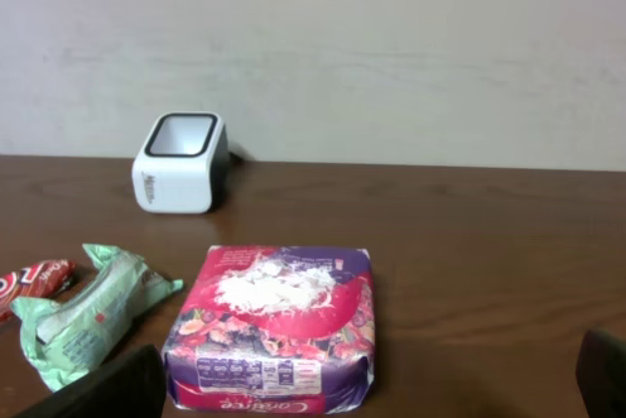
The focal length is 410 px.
**Question:** Can you tell how far the green packet is from the camera?
**Answer:** 27.0 cm

**Question:** Operator question: is the green packet to the gripper's left in this view?
**Answer:** yes

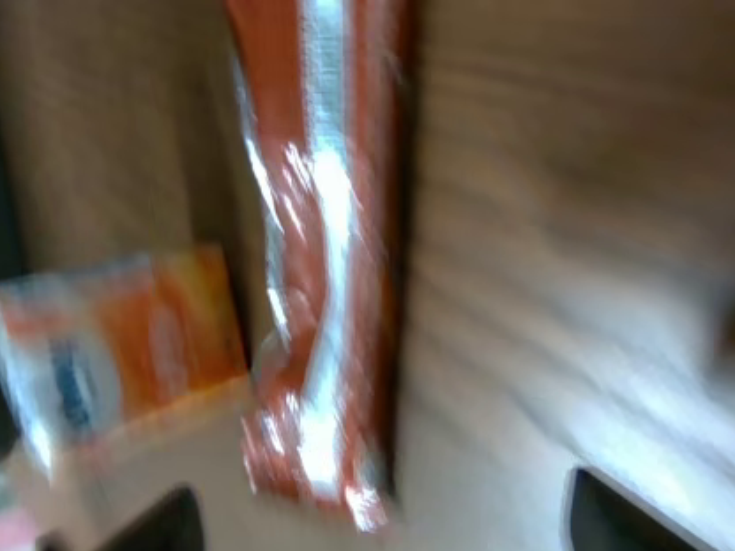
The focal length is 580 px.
**Question:** Can you tell how far the orange foil packet at (x=113, y=334) is from the camera?
**Answer:** 17.8 cm

**Question:** Operator question: is the orange foil packet at (x=113, y=334) to the gripper's left in this view?
**Answer:** yes

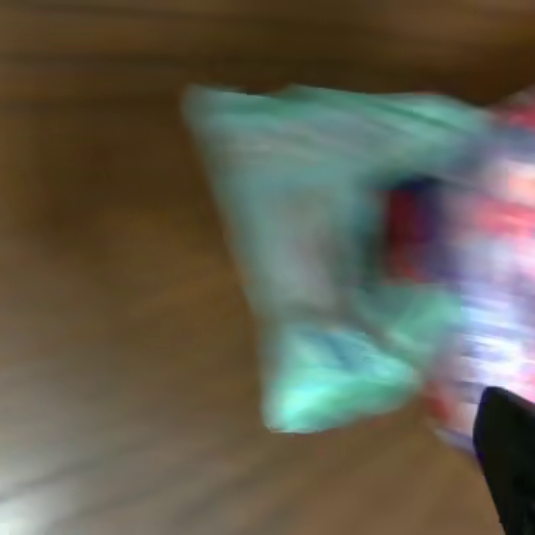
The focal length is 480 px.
**Question:** Can you tell how far the teal packet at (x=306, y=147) is from the camera?
**Answer:** 18.7 cm

**Question:** Operator question: is the teal packet to the gripper's left in this view?
**Answer:** no

